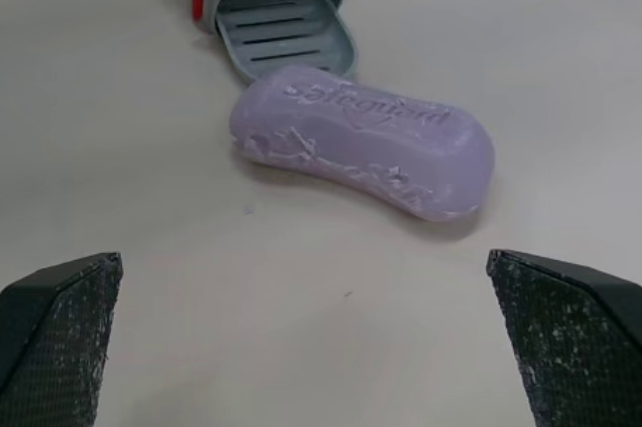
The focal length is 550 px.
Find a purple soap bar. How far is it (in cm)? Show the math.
Position in the image: (419, 155)
Endpoints: (242, 97), (489, 179)
Size in the image = √((489 - 242)² + (179 - 97)²) = 260 px
Physical size ≈ 8.2 cm
Distance = focal length × physical size / size in the image = 550 × 8.2 / 260 = 17.3 cm
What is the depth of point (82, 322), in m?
0.083
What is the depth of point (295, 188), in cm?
19.3
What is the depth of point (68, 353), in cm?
7.6
